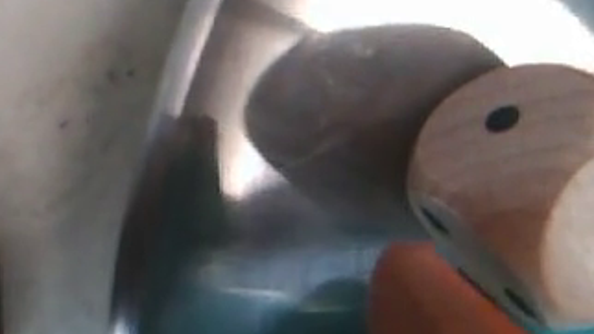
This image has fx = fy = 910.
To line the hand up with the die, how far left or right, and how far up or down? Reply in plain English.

0.045 metres right and 0.016 metres up in the tool frame.

